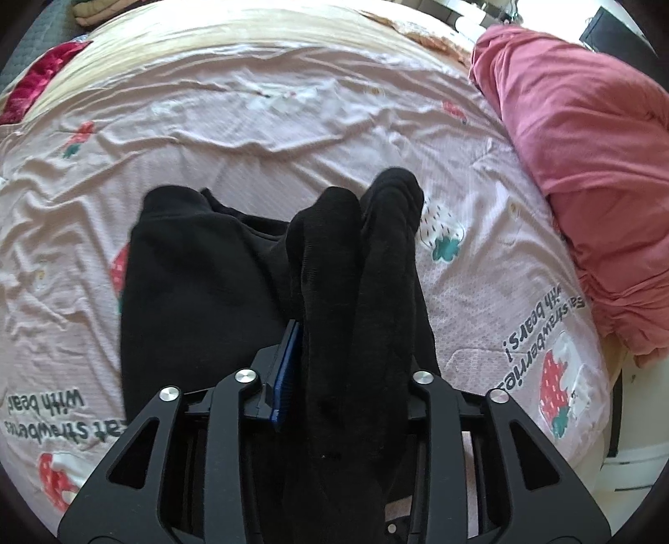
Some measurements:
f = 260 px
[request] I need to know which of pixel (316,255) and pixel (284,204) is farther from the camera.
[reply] Pixel (284,204) is deeper.
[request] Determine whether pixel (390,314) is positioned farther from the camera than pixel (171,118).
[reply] No.
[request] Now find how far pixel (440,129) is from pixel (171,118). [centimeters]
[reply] It comes to 36.1 cm.
